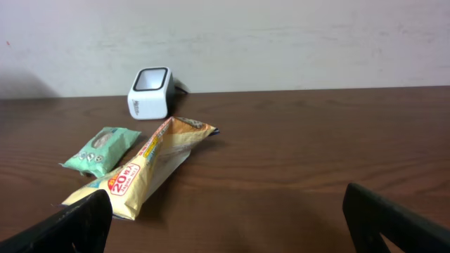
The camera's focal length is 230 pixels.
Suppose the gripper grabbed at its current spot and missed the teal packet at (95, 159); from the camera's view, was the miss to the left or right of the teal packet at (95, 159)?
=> right
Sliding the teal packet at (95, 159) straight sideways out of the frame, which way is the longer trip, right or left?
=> right
